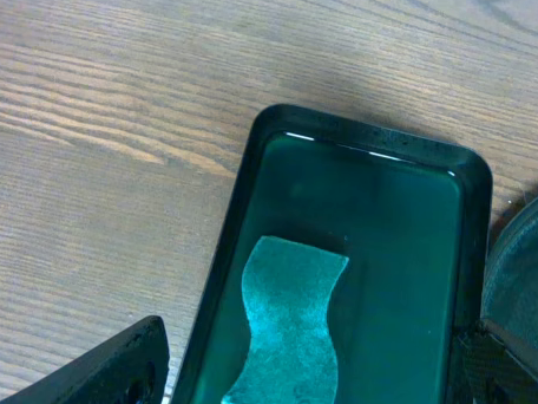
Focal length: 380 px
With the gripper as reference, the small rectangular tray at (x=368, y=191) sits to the right.
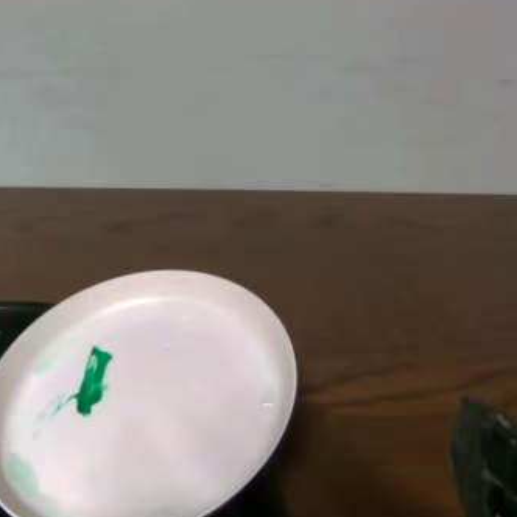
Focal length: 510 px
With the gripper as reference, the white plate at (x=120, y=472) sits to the left.
